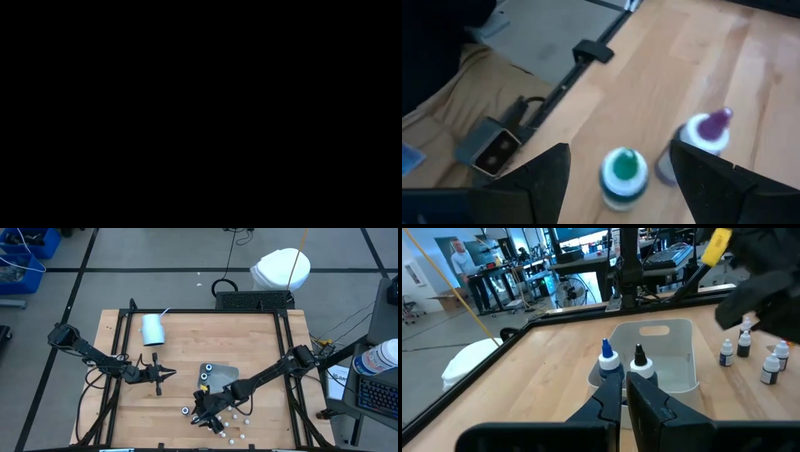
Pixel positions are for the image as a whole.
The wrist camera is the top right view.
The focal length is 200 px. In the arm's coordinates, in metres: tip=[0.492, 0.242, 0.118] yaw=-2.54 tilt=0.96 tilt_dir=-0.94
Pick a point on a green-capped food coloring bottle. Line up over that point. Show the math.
Green-capped food coloring bottle: pixel (622, 174)
Going straight down, the gripper lands at: (622, 148)
Gap right in the image ≈ 0.000 m
Gap up in the image ≈ -0.011 m
Image right, in the arm's axes = (cos(yaw), sin(yaw)) = (cos(-2.54), sin(-2.54)) = (-0.824, -0.566)
Image up, in the arm's axes = (-sin(yaw), cos(yaw)) = (0.566, -0.824)
Move = gap right × image right + gap up × image up = 0.000 × (-0.824, -0.566) + (-0.011) × (0.566, -0.824) = (-0.006, 0.009) m
Goal = tip + move = (0.492, 0.242) + (-0.006, 0.009) = (0.486, 0.251) m
Distance to move = √((-0.006)² + 0.009²) = 0.011 m
Already lined up (within 0.02 m)? 0.011 < 0.02, so yes
